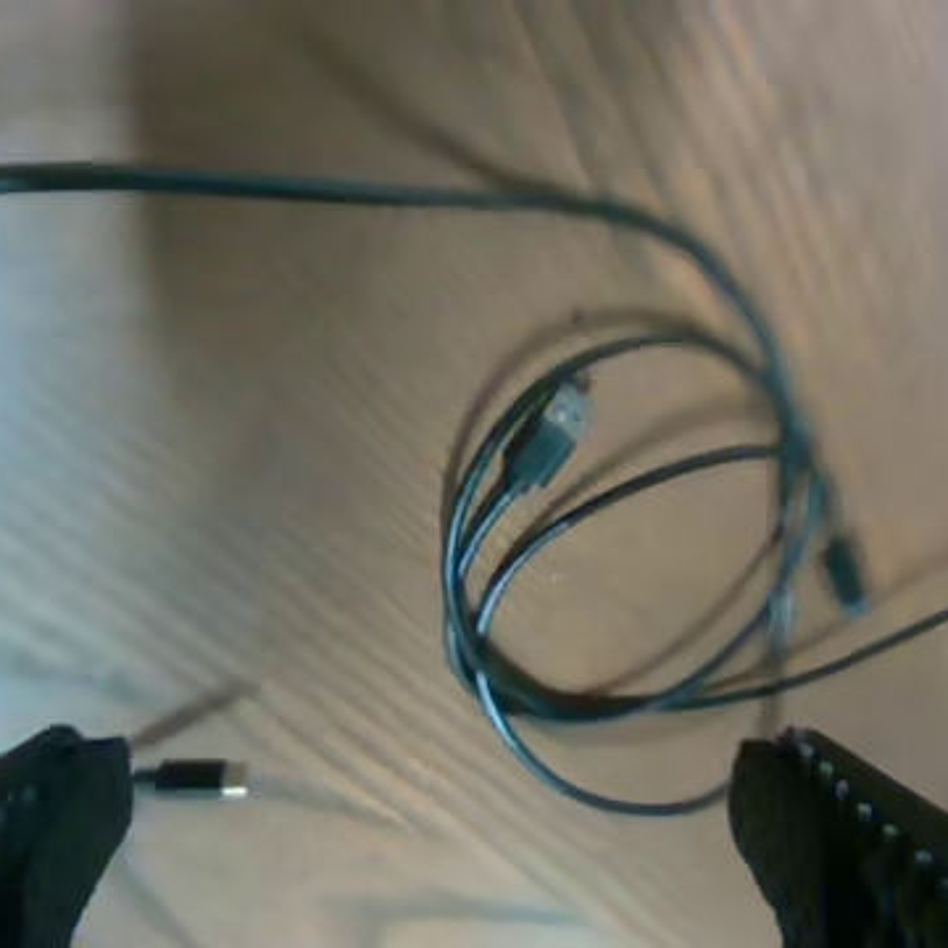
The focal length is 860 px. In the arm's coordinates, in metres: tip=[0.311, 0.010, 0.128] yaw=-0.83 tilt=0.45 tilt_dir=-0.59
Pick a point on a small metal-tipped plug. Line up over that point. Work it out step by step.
Small metal-tipped plug: pixel (196, 780)
Spot straight below the gripper: (194, 430)
Gap right in the picture ~ -0.008 m
Gap up in the picture ~ -0.108 m
Picture right, in the arm's axes = (cos(yaw), sin(yaw)) = (cos(-0.83), sin(-0.83)) = (0.675, -0.738)
Picture up, in the arm's axes = (-sin(yaw), cos(yaw)) = (0.738, 0.675)
Move = gap right * picture right + gap up * picture up = -0.008 * (0.675, -0.738) + (-0.108) * (0.738, 0.675) = (-0.085, -0.067) m
Target = tip + move = (0.311, 0.010) + (-0.085, -0.067) = (0.226, -0.057) m
Distance to move = sqrt((-0.085)**2 + (-0.067)**2) = 0.108 m
Lined up already (within 0.02 m)? 0.108 >= 0.02, so no
